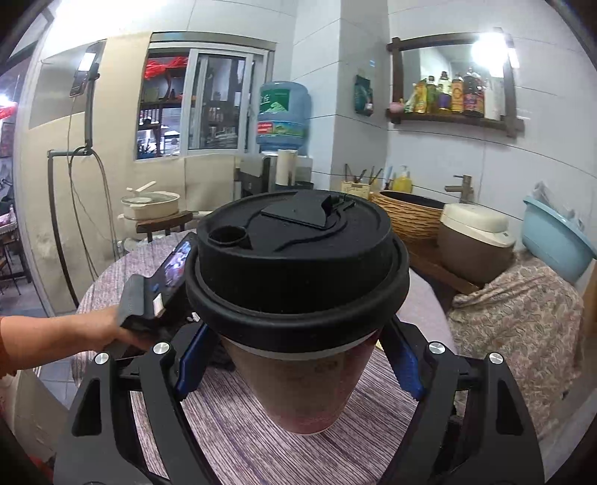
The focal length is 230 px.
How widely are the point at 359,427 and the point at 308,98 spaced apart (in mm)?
1319

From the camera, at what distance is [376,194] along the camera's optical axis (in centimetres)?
82.2

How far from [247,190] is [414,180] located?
90.6 centimetres

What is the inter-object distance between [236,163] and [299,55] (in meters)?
0.81

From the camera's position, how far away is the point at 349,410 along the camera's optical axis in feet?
0.68

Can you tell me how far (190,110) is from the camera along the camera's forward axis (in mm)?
1050

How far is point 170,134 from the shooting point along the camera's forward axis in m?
1.12

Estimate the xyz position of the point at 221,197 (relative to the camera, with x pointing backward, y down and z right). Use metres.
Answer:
(-1.308, -0.264, -0.467)

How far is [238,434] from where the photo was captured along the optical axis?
0.17m

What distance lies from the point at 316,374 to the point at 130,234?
1.08m

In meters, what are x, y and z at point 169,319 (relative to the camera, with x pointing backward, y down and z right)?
(-0.172, 0.070, -0.114)

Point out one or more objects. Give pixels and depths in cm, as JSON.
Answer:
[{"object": "black lid", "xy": [298, 257], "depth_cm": 6.1}, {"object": "wicker basket", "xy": [410, 212], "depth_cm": 70.0}, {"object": "rice cooker", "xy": [474, 242], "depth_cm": 46.1}]

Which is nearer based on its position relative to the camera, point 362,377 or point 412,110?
point 362,377

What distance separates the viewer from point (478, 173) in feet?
2.49

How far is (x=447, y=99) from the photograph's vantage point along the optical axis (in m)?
0.72

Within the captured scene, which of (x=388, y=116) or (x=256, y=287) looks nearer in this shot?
(x=256, y=287)

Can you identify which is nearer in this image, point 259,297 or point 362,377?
point 259,297

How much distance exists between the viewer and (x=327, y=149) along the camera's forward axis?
41.07 inches
